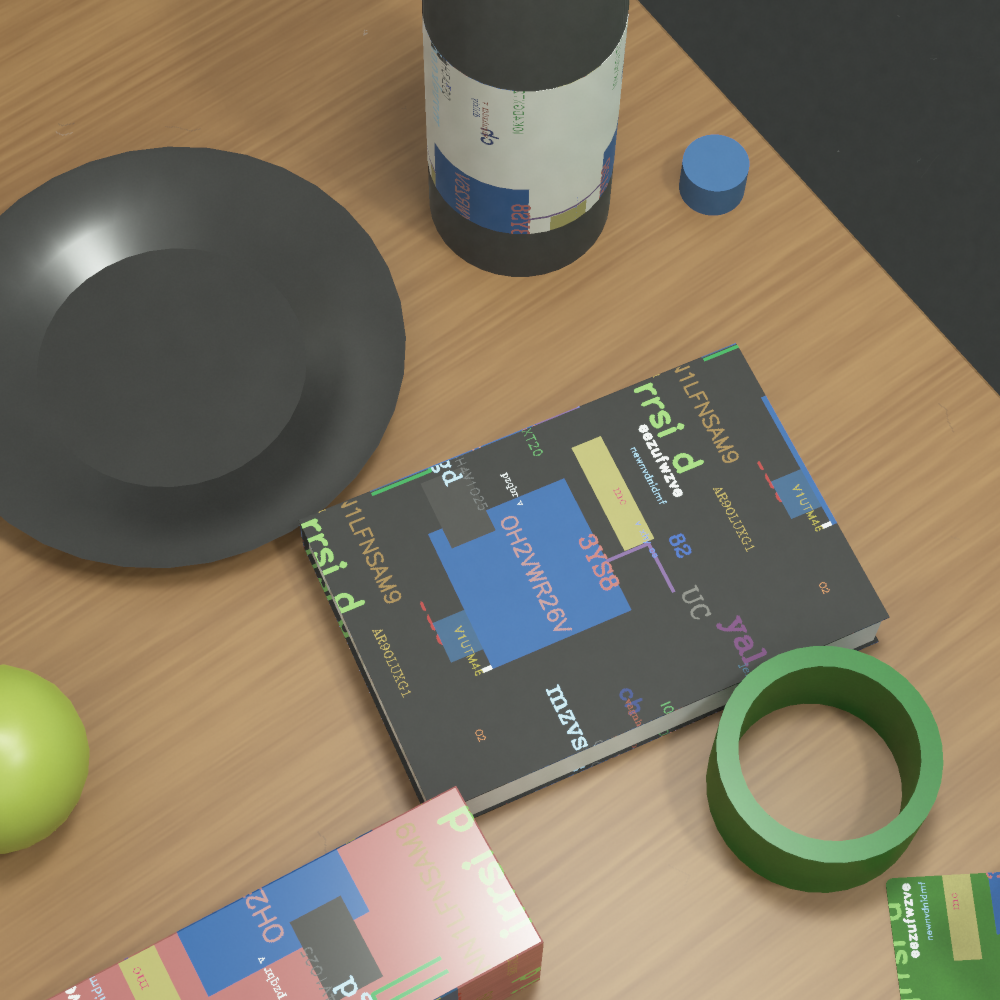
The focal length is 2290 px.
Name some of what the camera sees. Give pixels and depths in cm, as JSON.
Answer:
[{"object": "cylinder", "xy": [713, 174], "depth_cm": 109.7}, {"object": "plate", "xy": [187, 356], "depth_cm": 107.5}]

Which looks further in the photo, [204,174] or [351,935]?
[204,174]

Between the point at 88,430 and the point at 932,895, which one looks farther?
the point at 88,430

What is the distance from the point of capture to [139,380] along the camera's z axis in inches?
42.11

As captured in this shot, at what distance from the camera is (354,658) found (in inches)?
40.05

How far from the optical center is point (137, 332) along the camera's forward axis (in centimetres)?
108.0

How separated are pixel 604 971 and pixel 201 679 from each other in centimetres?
21.8

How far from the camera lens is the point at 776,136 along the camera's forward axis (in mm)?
2205

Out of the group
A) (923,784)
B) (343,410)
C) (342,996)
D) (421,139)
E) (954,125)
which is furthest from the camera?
(954,125)

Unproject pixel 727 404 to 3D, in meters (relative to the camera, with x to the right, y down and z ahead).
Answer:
(0.103, -0.043, 1.037)

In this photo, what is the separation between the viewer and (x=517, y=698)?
97.8cm

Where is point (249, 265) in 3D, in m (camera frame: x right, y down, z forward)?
(-0.120, -0.112, 1.095)

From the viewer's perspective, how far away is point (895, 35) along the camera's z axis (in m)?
2.255

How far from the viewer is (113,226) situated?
1.097 m

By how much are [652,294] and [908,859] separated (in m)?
0.295

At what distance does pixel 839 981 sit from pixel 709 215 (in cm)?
37.5

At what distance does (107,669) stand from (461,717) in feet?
0.536

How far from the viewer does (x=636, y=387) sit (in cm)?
104.0
